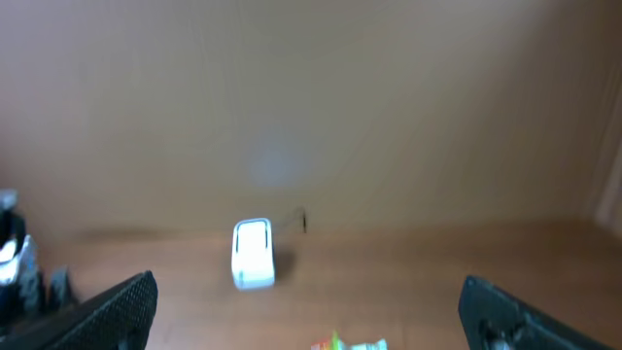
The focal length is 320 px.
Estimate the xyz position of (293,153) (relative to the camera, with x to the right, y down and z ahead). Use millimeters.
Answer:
(-36, -50, 754)

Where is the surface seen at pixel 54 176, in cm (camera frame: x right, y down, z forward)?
(-70.5, 0.7, 86.9)

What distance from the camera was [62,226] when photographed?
37.46 inches

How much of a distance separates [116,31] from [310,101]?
1.456ft

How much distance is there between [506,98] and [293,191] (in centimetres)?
51.3

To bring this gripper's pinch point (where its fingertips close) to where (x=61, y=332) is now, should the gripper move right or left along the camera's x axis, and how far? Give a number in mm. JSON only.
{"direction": "left", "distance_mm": 48}

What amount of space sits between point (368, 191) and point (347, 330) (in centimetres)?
32.8

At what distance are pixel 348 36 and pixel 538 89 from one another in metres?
0.400

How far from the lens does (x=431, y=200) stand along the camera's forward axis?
0.771 metres

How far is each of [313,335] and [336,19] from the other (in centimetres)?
59.9

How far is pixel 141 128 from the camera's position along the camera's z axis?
0.769 meters

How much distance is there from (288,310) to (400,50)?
1.862 feet

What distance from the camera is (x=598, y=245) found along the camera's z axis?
2.208 feet

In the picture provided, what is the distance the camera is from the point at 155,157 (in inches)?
31.55

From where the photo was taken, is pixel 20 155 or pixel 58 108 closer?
pixel 58 108

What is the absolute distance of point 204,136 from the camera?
0.759 m

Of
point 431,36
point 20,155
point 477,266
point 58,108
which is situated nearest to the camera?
point 431,36

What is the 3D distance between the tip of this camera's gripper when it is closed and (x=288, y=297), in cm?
60.9

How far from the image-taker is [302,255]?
2.561ft

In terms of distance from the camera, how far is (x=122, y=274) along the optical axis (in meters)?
0.808

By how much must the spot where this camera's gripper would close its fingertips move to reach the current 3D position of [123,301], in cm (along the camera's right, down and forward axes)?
(-4.6, -0.3, -1.6)

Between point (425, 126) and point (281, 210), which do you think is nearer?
point (425, 126)

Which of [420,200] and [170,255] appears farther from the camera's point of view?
[170,255]

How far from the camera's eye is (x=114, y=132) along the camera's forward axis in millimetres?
784

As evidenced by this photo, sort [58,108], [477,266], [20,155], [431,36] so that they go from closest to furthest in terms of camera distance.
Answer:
1. [431,36]
2. [477,266]
3. [58,108]
4. [20,155]

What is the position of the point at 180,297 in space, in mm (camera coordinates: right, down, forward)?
(-288, 277, 706)

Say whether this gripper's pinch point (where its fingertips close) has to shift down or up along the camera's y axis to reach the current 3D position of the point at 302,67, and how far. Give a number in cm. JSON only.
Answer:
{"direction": "up", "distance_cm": 25.8}
